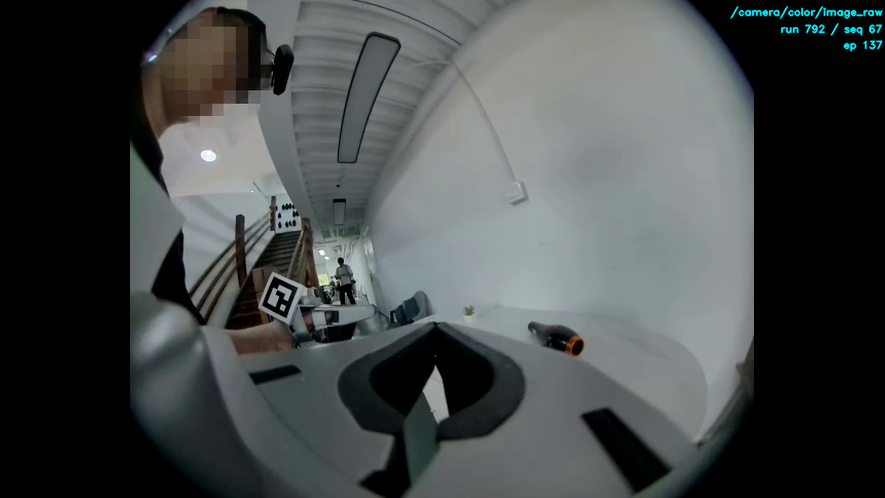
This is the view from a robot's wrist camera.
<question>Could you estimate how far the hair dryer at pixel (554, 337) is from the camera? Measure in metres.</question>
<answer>0.36 m.</answer>
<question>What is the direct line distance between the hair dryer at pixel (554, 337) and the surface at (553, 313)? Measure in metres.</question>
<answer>0.28 m.</answer>
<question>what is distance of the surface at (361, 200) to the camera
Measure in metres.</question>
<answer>2.86 m.</answer>
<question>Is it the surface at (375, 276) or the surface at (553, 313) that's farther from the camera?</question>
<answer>The surface at (375, 276).</answer>
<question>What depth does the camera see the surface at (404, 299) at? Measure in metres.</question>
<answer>2.09 m.</answer>
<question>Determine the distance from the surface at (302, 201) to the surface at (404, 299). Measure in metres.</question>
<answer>2.24 m.</answer>
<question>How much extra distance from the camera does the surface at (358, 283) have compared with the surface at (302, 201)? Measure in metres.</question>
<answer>2.64 m.</answer>
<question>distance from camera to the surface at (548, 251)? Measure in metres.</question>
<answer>0.60 m.</answer>
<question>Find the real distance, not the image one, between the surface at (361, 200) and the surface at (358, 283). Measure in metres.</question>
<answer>2.87 m.</answer>
